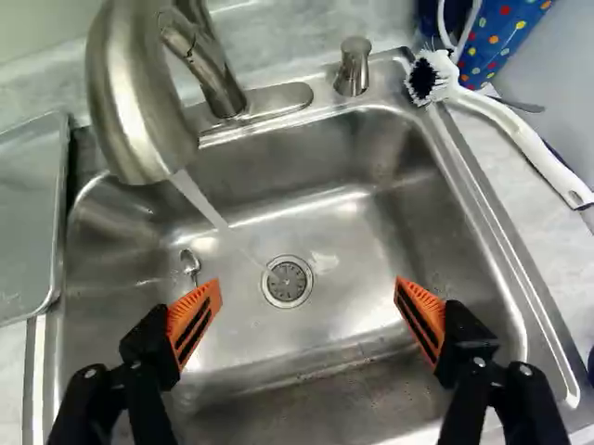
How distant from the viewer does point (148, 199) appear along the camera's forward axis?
15.53 inches

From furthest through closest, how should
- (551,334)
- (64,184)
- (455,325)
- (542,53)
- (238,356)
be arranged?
(238,356) > (64,184) > (542,53) > (551,334) > (455,325)

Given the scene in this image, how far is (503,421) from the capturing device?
0.099 metres

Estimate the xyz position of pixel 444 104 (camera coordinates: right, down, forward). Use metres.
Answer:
(0.206, -0.189, 0.327)

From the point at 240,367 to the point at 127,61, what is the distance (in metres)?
0.480

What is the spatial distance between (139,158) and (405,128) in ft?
1.146

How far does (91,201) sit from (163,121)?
0.334 m

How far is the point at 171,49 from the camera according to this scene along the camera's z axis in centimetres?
18.5

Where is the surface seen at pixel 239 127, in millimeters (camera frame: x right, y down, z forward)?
(-100, -159, 340)

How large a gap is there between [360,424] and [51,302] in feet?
1.331

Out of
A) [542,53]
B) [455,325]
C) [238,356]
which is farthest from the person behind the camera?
[238,356]

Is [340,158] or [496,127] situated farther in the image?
[340,158]

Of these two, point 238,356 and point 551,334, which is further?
point 238,356

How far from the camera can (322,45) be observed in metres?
0.361

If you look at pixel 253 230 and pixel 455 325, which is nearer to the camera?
pixel 455 325

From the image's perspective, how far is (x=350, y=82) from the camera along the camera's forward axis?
0.331m

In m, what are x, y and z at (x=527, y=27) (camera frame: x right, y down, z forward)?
(0.258, -0.237, 0.241)

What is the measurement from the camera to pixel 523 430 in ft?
0.268

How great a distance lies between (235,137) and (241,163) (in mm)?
49

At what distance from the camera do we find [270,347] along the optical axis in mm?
443

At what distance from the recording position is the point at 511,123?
0.947 feet

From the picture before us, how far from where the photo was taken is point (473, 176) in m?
0.292

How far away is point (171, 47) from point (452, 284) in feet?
1.386
